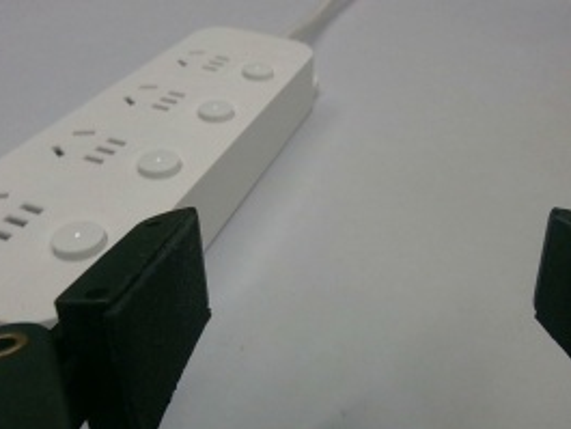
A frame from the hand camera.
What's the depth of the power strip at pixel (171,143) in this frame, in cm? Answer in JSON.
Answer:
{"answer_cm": 17.5}
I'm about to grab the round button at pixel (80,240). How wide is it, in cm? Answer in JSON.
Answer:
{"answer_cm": 1.4}
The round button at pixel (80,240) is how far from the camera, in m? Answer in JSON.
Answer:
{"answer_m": 0.133}
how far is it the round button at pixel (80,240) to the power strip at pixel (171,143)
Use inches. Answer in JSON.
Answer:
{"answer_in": 2.3}
